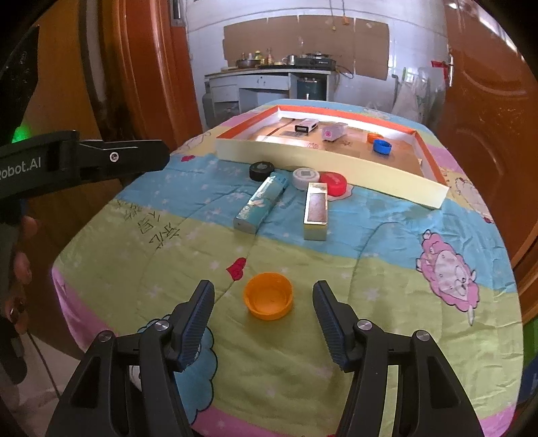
If a lamp at the camera lit two equally pale objects, which would get more light, the orange cap @ (x=268, y=294) or the red cap @ (x=337, y=184)?
the orange cap
Would the white cap @ (x=305, y=175) have a smaller row number than the orange cap @ (x=268, y=294) in an image array where row 0 is the top?
yes
